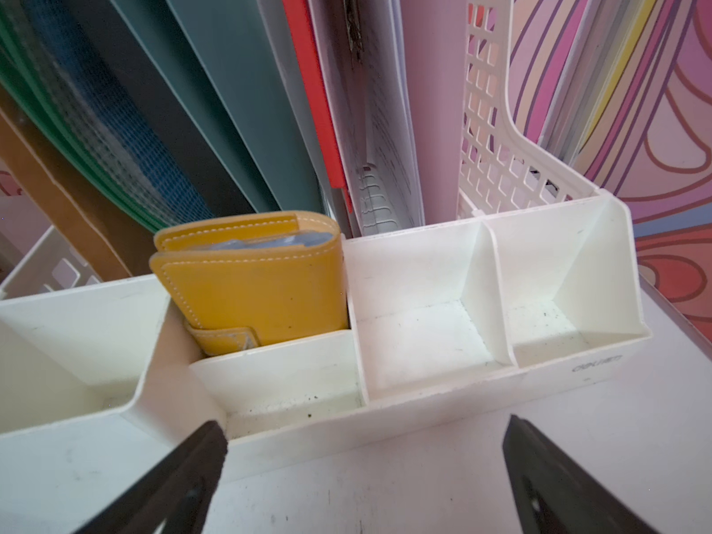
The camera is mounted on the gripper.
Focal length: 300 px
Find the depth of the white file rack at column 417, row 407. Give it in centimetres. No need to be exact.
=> The depth is 16 centimetres.
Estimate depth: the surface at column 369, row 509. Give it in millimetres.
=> Somewhere near 156 millimetres.
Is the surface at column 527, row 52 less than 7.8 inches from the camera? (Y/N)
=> N
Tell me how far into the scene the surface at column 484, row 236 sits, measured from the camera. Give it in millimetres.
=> That's 174 millimetres.
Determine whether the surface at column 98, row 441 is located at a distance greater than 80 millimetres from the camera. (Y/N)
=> Y
